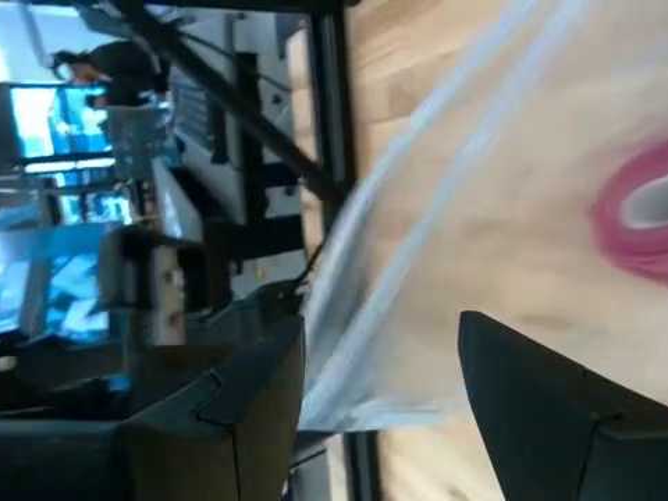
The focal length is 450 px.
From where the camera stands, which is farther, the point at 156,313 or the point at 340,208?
the point at 340,208

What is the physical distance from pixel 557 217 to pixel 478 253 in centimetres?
8.2

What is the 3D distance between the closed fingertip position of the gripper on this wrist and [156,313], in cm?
13.3

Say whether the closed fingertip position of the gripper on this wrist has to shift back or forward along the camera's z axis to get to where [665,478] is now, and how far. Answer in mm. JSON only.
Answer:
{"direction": "back", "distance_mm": 63}

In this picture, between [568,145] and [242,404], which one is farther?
[568,145]

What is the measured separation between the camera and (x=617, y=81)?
0.788ft

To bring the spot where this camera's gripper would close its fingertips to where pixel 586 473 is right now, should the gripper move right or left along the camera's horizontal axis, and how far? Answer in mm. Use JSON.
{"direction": "right", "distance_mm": 21}

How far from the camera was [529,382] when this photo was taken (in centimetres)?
7.2

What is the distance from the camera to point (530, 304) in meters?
0.32

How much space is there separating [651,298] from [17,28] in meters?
5.19

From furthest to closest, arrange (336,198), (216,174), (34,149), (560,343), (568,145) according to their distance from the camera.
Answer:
1. (34,149)
2. (216,174)
3. (336,198)
4. (560,343)
5. (568,145)

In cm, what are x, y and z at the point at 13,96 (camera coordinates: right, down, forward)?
(-291.8, -140.0, 416.1)

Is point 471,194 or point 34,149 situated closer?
point 471,194

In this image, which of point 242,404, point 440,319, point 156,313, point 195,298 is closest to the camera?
point 242,404

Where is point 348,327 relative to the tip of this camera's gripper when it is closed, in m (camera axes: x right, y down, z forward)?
(0.004, 0.071, 0.420)

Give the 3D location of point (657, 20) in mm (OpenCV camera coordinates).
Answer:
(161, -114, 218)

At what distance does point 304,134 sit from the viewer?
0.61 meters

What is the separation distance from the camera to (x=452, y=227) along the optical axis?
38.4 cm

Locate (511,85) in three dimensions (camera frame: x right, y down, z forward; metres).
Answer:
(0.122, -0.113, 0.305)

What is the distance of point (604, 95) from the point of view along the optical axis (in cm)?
24.8

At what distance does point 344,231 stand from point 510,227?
0.759ft

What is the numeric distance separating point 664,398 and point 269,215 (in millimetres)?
698

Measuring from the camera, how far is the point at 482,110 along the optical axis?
333 mm

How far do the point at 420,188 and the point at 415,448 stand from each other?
0.960 feet

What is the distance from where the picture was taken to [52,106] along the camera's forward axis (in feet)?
13.95

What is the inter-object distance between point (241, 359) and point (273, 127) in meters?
0.42

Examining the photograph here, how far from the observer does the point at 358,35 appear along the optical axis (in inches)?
18.65
